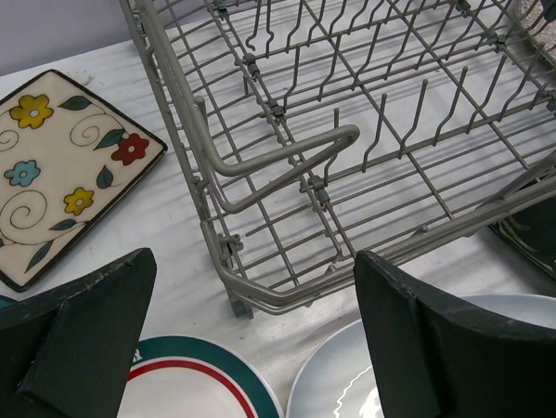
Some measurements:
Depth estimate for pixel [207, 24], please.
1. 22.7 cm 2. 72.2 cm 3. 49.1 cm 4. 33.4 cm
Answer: 3
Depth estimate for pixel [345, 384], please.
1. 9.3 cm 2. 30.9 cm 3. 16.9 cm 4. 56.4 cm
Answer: 2
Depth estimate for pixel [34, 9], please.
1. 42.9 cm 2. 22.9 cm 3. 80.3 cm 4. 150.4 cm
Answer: 1
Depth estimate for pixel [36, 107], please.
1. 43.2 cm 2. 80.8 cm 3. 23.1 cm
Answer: 1
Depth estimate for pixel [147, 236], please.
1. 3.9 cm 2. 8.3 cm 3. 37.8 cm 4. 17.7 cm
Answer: 3
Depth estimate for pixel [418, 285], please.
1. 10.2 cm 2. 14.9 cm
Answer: 1
